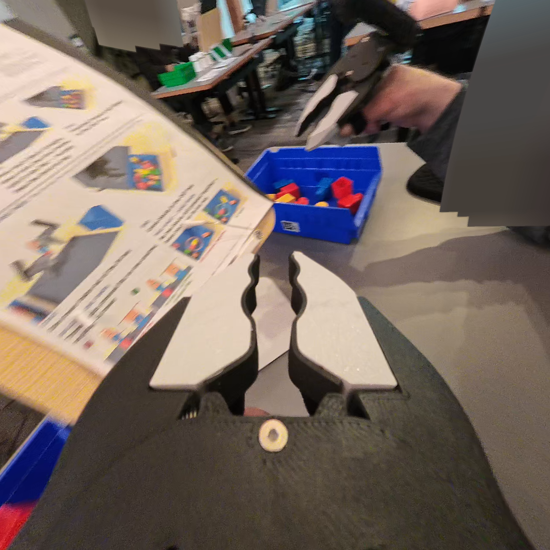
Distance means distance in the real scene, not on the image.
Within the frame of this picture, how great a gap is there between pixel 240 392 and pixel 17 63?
446 millimetres

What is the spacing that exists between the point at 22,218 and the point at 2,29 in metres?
0.264

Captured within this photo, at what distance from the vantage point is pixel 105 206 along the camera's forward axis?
25.3 cm

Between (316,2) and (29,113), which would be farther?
(316,2)

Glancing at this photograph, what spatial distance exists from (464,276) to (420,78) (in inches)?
11.90

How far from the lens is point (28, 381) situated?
20.0cm

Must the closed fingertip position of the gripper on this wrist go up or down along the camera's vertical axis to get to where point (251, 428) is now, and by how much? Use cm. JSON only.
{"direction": "down", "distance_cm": 4.4}

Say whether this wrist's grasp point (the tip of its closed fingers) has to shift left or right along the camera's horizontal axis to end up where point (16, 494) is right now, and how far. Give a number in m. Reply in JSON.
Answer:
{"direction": "left", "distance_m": 0.323}

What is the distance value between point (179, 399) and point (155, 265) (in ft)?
0.772

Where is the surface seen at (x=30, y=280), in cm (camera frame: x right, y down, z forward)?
(-22.7, 0.5, 21.4)

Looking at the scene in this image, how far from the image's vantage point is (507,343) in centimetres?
31.6

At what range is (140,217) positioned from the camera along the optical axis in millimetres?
266

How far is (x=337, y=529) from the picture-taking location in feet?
0.124

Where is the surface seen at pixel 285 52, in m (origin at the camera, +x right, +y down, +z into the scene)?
(0.151, -3.209, 3.333)

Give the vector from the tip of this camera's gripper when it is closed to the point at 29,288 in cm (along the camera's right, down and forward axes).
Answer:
(-22.6, 2.3, 7.0)

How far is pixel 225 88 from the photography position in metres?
2.069

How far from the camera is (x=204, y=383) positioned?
0.063 m

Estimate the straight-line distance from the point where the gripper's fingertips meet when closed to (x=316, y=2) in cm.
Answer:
433.3

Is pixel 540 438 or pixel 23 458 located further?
pixel 23 458

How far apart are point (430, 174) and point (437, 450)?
630mm

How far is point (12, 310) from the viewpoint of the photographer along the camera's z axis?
20.5 centimetres

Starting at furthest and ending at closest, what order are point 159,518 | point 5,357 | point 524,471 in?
1. point 524,471
2. point 5,357
3. point 159,518

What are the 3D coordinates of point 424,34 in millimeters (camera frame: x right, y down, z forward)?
(866, -1389, 1333)

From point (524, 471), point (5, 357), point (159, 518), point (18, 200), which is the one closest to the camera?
point (159, 518)

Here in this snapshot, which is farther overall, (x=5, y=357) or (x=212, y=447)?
(x=5, y=357)

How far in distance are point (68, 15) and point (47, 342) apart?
316.82 inches

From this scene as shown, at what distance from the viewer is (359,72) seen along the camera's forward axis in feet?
0.994
